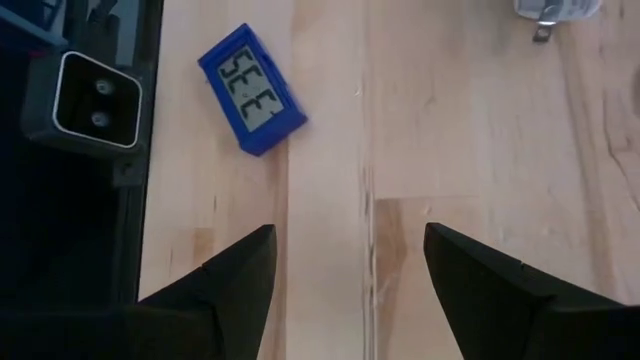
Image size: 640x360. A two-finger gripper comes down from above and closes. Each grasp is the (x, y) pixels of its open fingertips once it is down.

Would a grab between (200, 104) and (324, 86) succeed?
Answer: Yes

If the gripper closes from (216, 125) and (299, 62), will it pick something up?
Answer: Yes

